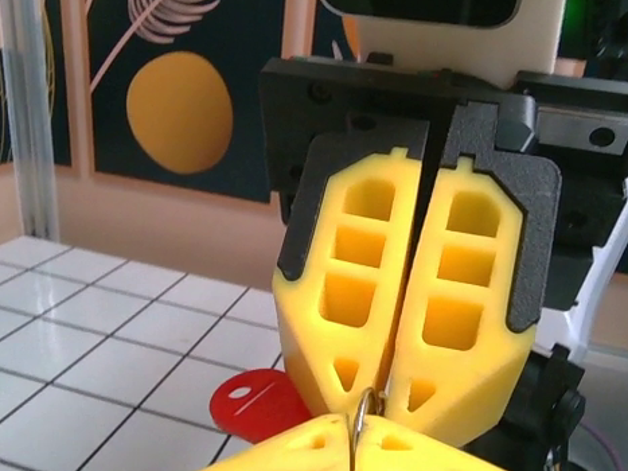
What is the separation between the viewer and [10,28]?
2.682ft

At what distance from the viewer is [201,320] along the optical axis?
27.30 inches

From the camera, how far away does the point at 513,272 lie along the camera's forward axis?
104mm

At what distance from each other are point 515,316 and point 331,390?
0.037 metres

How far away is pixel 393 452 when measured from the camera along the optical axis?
75mm

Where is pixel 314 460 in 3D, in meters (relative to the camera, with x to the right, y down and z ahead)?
(0.000, 0.032, 0.074)

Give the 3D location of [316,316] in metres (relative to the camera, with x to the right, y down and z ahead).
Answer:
(0.001, 0.016, 0.105)

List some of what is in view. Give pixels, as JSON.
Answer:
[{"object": "key", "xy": [254, 405]}]

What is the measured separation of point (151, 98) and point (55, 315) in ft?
1.146

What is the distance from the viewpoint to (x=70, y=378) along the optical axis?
0.559m

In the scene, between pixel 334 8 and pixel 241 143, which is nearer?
pixel 334 8

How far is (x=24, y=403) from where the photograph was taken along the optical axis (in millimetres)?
518

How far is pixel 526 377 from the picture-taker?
407mm

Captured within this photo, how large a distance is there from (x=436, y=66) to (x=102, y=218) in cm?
86.3

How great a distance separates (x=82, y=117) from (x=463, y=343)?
882 millimetres

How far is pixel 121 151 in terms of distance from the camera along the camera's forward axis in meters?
0.864

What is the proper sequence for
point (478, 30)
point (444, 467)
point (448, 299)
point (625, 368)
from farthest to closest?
1. point (625, 368)
2. point (478, 30)
3. point (448, 299)
4. point (444, 467)
